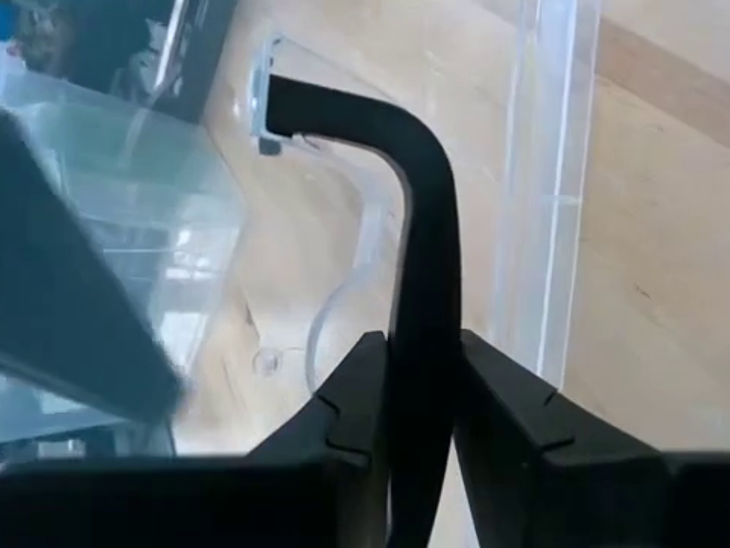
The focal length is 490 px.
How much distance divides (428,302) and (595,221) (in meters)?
0.080

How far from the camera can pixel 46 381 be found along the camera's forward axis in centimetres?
11.2

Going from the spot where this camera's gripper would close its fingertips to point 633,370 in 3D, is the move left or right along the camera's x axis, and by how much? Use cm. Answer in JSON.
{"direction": "right", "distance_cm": 6.1}

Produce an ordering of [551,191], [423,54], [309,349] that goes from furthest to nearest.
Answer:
[309,349] → [423,54] → [551,191]

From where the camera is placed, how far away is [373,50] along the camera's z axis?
238 millimetres

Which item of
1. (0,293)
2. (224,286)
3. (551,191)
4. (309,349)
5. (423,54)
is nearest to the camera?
(0,293)

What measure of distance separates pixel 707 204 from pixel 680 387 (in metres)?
0.046

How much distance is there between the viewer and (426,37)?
0.686ft

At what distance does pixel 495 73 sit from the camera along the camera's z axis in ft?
0.585

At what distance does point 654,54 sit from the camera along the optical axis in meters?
0.134

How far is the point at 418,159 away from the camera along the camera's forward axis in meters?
0.095

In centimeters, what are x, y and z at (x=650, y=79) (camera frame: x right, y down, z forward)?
(7.9, -5.4, 13.4)

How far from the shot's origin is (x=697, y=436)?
0.390 ft

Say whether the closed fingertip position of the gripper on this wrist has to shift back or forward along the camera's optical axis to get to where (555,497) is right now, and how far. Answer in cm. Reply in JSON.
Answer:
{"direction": "back", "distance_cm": 5.5}

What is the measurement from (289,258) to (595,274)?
0.184 meters

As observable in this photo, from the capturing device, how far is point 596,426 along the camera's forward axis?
0.208ft

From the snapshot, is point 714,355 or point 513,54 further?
point 513,54

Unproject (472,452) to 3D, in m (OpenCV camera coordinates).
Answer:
(0.018, 0.030, 0.082)

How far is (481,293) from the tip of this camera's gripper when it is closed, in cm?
7.4

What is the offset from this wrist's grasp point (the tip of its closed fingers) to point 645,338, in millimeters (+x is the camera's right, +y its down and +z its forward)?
(63, -1, 21)

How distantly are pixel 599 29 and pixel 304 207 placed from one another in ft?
0.565

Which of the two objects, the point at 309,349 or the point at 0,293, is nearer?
the point at 0,293

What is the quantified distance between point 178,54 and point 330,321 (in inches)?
11.11

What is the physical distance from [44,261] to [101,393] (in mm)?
34

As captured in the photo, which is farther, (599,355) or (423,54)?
(423,54)

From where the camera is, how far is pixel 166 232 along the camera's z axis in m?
0.365

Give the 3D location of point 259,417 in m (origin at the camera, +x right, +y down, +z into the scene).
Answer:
(-0.065, 0.089, 0.305)
